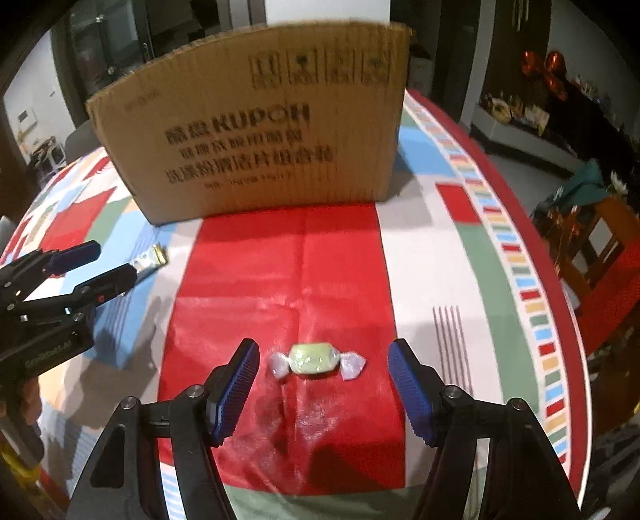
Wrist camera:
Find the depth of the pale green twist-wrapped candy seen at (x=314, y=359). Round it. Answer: 5 inches.
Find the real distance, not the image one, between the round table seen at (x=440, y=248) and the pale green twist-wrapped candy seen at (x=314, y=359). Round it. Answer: 5 inches.
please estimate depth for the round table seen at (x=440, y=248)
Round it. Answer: 7 inches.
